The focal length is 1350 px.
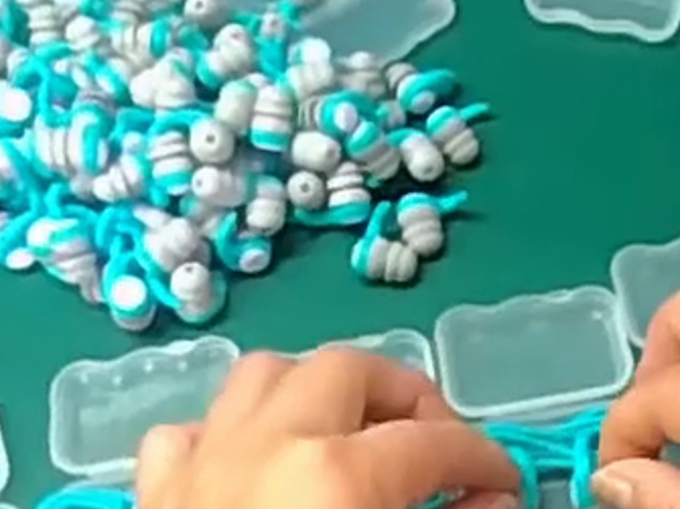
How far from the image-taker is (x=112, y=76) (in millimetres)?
444

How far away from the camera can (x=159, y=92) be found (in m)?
0.433

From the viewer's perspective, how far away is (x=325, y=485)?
0.299 m

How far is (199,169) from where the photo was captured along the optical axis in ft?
1.377

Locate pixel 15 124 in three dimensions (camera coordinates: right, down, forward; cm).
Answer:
(-10.1, -4.0, 44.6)

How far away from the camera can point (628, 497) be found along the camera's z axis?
343 mm

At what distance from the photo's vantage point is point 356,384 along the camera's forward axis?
34.0 cm

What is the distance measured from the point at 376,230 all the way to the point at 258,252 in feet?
0.122

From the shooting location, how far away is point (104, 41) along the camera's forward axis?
18.01 inches

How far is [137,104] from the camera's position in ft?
1.428

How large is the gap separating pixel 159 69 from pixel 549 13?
0.456ft

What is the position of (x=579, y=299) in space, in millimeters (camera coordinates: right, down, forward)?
(72, 13, 404)

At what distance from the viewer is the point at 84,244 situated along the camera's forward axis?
431 mm

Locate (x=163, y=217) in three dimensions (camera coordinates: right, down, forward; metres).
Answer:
(-0.053, -0.011, 0.426)

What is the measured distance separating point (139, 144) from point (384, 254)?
8.3 centimetres
